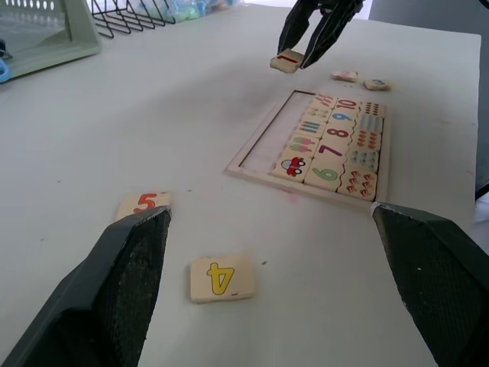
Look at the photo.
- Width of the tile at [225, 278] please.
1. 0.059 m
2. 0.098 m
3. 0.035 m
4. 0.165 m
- 3
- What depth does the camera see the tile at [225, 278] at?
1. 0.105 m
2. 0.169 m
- 2
